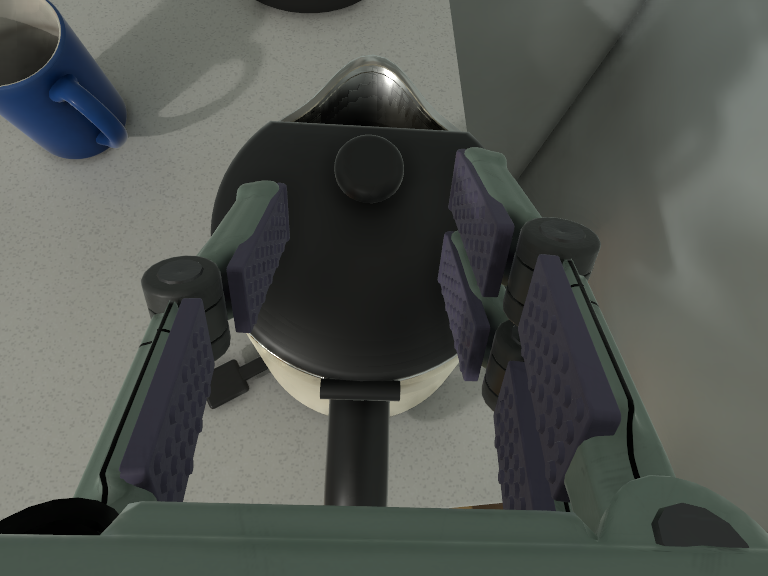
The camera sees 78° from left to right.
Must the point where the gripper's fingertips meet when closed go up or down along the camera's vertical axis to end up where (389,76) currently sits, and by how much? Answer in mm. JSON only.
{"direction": "up", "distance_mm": 80}

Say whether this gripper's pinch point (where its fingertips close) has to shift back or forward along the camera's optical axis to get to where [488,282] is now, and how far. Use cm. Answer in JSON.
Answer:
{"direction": "back", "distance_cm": 2.8}

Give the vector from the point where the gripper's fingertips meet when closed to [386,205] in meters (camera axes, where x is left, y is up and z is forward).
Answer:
(-0.006, 0.018, 0.046)

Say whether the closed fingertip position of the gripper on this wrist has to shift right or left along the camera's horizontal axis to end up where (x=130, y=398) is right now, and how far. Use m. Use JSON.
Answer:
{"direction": "left", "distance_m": 0.032}

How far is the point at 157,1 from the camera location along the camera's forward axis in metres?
0.435

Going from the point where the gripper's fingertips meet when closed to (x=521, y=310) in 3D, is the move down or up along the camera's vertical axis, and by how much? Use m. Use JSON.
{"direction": "down", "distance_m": 0.017}

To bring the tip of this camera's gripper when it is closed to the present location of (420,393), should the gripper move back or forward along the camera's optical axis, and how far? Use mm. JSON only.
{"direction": "forward", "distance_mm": 120}

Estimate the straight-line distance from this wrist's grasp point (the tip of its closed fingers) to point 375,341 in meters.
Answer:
0.048

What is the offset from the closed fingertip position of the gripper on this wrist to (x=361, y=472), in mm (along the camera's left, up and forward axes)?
(3, -78, 38)

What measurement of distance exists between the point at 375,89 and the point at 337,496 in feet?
0.558

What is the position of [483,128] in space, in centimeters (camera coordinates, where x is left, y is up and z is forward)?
(-21.1, 33.8, 100.0)

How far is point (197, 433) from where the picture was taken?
8.4 centimetres

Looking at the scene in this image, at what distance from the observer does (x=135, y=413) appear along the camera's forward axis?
67 mm

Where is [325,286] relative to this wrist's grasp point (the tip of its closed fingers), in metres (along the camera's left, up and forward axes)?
(0.016, -0.012, 0.038)

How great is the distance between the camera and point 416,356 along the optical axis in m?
0.168

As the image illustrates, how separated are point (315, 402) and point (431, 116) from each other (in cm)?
16.4

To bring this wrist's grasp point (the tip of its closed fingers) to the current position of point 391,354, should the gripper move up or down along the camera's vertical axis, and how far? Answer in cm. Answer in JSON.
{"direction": "down", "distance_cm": 3.6}

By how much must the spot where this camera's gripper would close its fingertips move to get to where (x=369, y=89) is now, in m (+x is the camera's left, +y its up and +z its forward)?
(0.002, 0.077, 0.083)

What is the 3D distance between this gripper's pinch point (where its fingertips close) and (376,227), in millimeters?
44
